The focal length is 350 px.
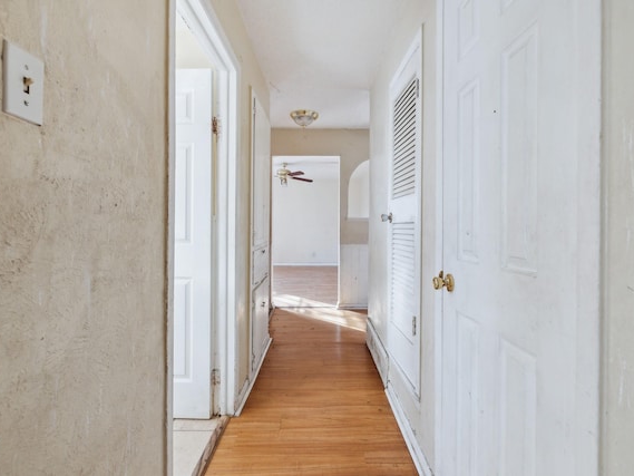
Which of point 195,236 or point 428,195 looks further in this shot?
point 195,236

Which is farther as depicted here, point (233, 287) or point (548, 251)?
point (233, 287)

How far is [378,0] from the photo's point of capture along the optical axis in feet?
6.61

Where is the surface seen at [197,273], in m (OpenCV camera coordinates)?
(-0.68, 0.20, 1.98)

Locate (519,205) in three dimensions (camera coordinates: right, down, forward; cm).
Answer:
(49, -8, 82)

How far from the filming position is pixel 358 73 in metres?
3.02

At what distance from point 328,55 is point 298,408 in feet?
8.42

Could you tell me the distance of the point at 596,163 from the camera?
58 centimetres

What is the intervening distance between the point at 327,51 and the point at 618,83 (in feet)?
8.00

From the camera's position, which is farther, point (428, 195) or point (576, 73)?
point (428, 195)

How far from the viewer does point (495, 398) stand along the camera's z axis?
36.1 inches

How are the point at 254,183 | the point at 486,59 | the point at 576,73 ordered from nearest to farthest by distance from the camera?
the point at 576,73
the point at 486,59
the point at 254,183

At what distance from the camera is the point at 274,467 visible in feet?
5.47

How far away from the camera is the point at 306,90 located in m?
3.44

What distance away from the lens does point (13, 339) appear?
1.83 ft

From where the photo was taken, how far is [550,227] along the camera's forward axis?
2.32 feet

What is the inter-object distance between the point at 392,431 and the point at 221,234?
1474 mm

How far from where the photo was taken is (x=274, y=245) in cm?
1002

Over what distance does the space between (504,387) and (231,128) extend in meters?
1.80

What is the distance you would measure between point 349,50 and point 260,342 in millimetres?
2409

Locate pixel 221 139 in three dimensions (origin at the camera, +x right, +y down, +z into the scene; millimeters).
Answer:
(-549, -563, 1999)

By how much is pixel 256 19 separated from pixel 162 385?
2161 mm

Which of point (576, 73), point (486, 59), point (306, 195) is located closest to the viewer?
point (576, 73)
